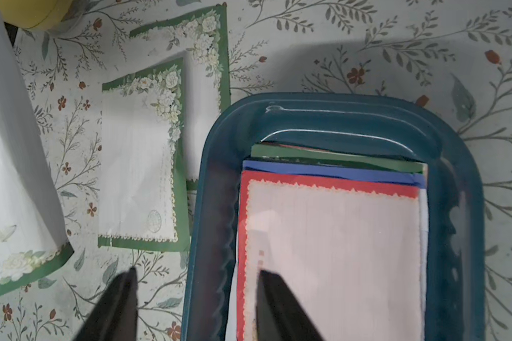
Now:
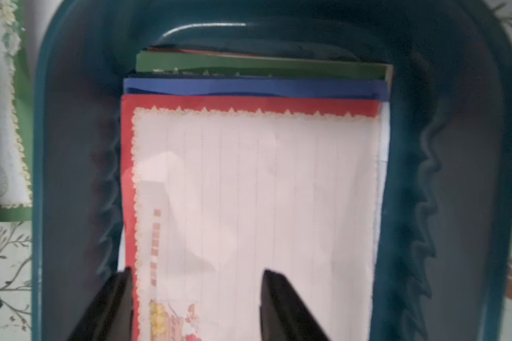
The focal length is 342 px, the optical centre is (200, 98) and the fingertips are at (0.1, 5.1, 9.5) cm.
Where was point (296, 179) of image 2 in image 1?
[360, 238]
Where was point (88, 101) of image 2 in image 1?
[221, 173]
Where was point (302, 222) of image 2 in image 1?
[365, 270]
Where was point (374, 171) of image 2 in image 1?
[417, 237]
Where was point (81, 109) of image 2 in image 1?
[217, 177]
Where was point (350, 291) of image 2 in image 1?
[404, 329]
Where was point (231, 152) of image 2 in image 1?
[314, 215]
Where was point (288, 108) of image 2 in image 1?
[353, 187]
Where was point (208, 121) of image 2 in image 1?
[298, 191]
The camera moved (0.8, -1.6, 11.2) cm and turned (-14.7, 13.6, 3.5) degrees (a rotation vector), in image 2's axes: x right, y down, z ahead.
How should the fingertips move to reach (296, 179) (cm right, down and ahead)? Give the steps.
Same point in image 1: (360, 238)
Lens distortion: small, but non-square pixels can throw off triangulation
Estimated depth ≈ 16.2 cm
Right of the camera ≈ 4.5 cm
Down from the camera ≈ 3.6 cm
Offset = (right, down, depth) - fingertips = (4.5, 3.6, 16.2) - (0.1, 5.1, 9.5) = (4.4, -1.5, 6.7) cm
If I closed now, would that point be between the fingertips? no
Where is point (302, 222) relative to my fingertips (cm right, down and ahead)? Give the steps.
Same point in image 1: (365, 270)
Lens distortion: small, but non-square pixels can throw off triangulation
Estimated depth ≈ 16.1 cm
Right of the camera ≈ 4.8 cm
Down from the camera ≈ 5.5 cm
Offset = (right, down, depth) - fingertips = (4.8, 5.5, 16.1) - (0.1, 5.1, 9.5) = (4.7, 0.4, 6.6) cm
If I closed now, would that point be between the fingertips? no
